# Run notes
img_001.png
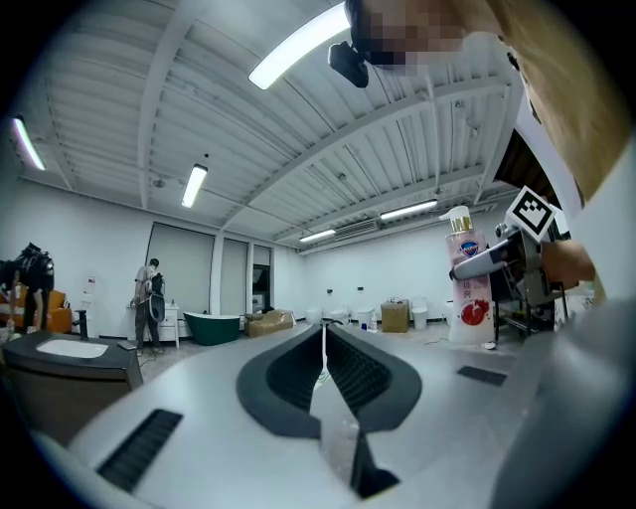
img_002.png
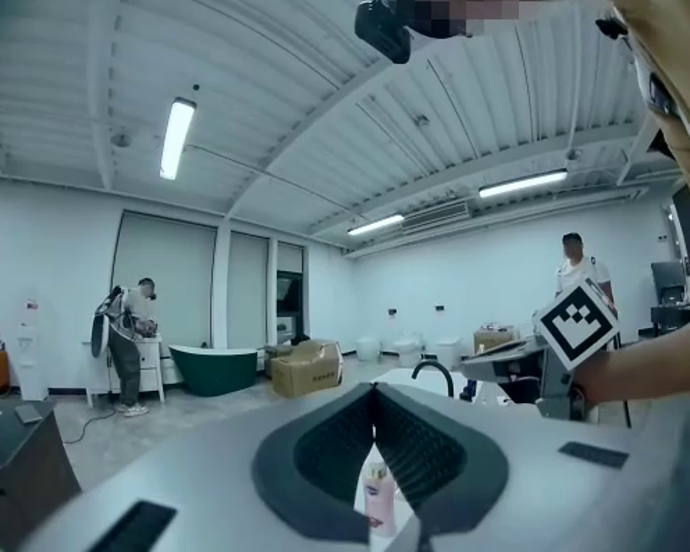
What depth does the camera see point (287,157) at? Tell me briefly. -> About 2.30 m.
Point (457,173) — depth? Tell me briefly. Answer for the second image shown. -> Its depth is about 2.38 m.
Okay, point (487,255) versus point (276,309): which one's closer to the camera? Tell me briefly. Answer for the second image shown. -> point (487,255)
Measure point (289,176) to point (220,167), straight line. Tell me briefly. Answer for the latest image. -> They're about 0.88 m apart.
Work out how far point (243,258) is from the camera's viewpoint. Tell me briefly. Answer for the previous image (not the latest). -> Around 4.07 m.
